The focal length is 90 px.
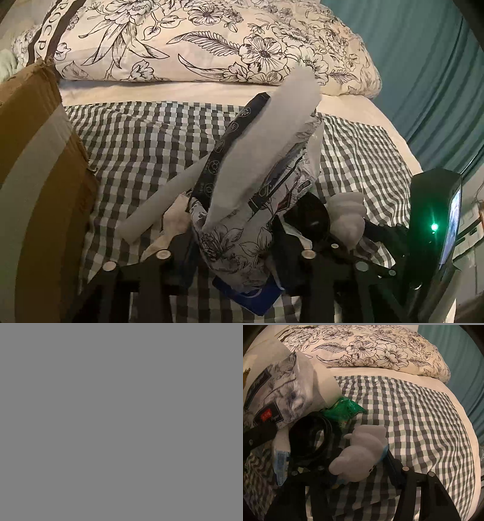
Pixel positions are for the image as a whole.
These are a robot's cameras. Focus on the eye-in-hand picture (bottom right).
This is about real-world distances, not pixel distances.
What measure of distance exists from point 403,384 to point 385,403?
0.102 meters

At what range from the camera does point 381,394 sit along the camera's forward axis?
0.181m

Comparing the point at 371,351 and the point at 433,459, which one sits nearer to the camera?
the point at 433,459

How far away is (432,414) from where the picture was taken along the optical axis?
6.24 inches

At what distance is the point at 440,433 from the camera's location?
133 millimetres

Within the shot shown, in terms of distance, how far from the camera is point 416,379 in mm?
268

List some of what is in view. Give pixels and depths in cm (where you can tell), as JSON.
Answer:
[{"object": "grey plush toy", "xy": [363, 453], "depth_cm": 8.1}, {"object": "black coiled belt", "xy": [309, 435]}]

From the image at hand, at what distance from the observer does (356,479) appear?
0.080 metres

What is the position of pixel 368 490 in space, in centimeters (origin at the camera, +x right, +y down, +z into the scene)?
(0.6, 7.5, 8.9)

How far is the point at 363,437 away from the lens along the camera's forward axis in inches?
3.53

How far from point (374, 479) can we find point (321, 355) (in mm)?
383

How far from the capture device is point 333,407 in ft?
0.447

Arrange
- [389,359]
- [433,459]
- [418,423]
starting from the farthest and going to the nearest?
1. [389,359]
2. [418,423]
3. [433,459]

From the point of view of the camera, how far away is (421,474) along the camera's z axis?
68mm

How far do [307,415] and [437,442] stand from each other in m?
0.208

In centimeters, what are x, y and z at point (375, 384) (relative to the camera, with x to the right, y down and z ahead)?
(2.8, -9.8, 20.0)

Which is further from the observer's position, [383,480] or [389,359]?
[389,359]

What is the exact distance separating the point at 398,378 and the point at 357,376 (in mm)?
132
